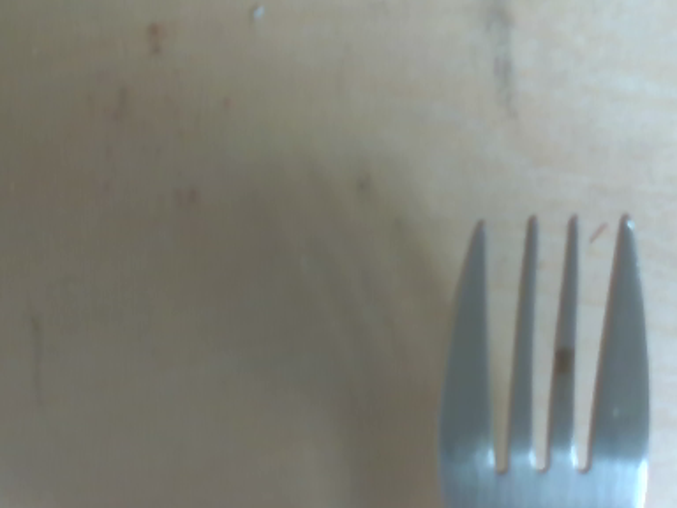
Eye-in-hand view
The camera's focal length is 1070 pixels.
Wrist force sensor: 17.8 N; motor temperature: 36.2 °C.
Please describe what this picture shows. The picture shows the head of a four-pronged metal fork at the lower right of a light brown, wood-like surface with several small marks and stains.
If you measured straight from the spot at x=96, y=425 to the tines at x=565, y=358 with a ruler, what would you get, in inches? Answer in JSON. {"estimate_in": 3}
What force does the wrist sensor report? 17.8 N
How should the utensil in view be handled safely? It should be grasped by its handle, keeping the pointed ends directed away from people.
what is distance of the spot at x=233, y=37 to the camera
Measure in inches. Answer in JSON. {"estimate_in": 6}
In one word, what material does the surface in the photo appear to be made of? Wood
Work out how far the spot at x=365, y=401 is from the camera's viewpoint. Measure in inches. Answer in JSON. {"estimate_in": 6}
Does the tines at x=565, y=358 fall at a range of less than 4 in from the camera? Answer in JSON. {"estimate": false}
